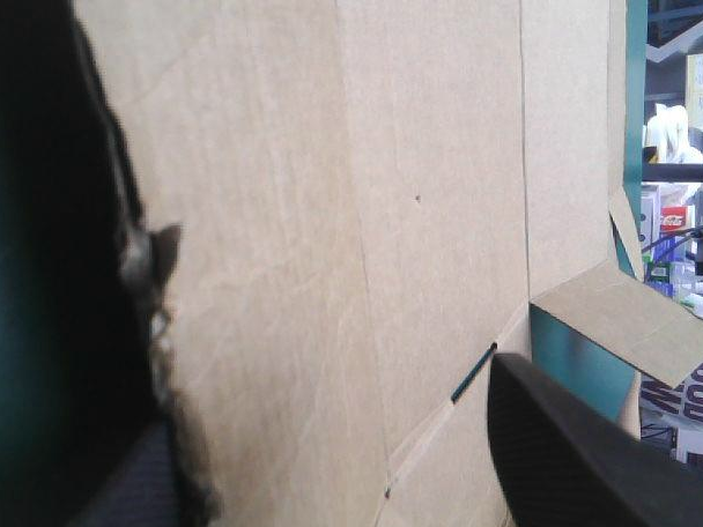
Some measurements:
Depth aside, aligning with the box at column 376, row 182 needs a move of 0.009 metres right and 0.030 metres up.
